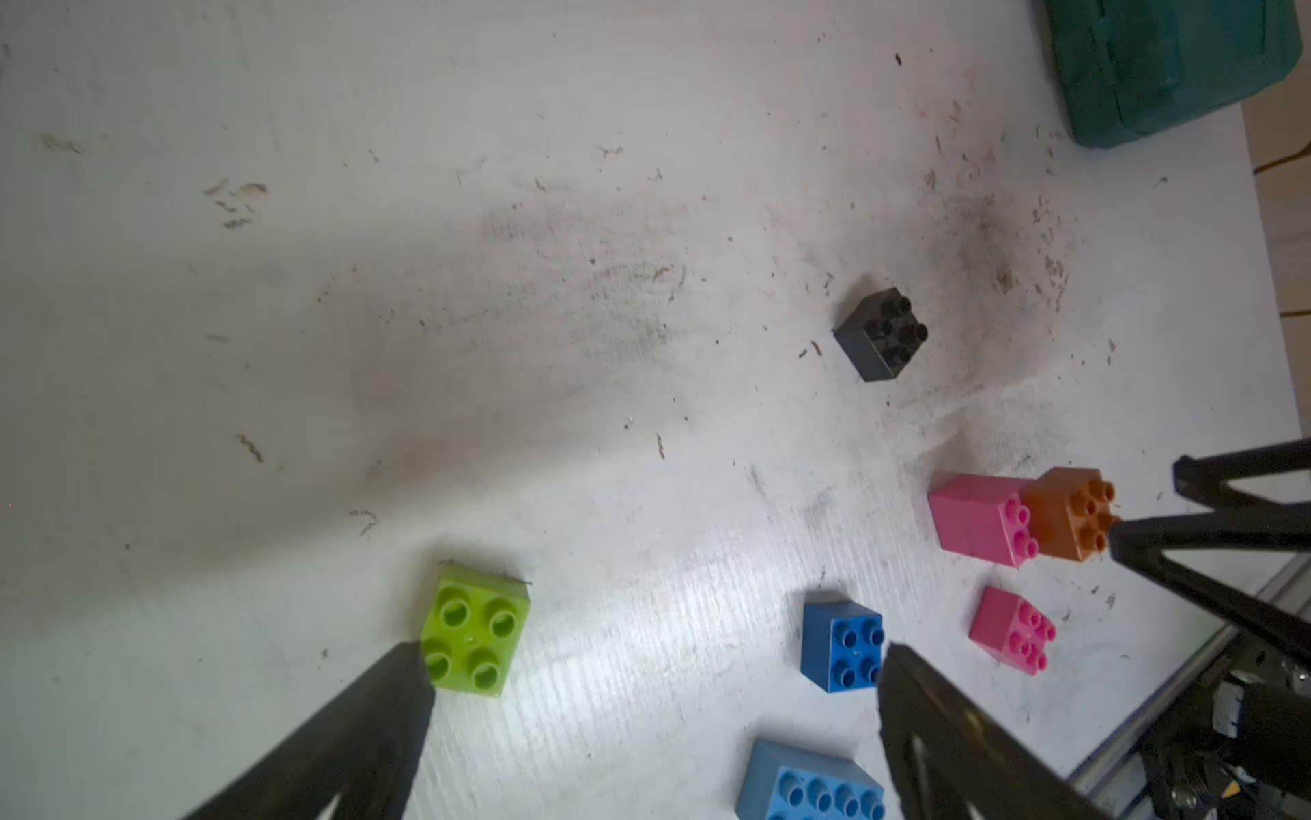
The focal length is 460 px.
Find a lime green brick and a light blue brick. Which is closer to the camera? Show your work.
Lime green brick: pixel (480, 607), depth ≈ 15.5 cm
Light blue brick: pixel (799, 784), depth ≈ 19.6 cm
Depths: 15.5 < 19.6
Closer: lime green brick
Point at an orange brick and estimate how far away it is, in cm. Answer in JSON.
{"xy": [1067, 499], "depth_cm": 21.0}
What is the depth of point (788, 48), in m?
0.234
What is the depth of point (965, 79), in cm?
27.8
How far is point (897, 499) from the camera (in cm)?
24.8
